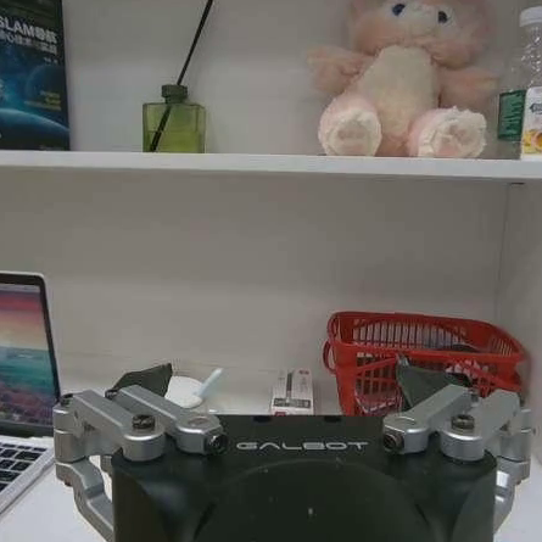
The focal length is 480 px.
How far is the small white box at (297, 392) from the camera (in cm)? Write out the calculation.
Physical span ≈ 5.6 cm
Edge pixels: (273, 392), (312, 392)
Span in the image = 312 - 273 = 39 px
Depth = focal length * physical span / span in the image = 480 * 5.6 / 39 = 68.9 cm
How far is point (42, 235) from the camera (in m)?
0.845
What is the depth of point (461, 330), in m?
0.741
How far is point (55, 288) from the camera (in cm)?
85.7
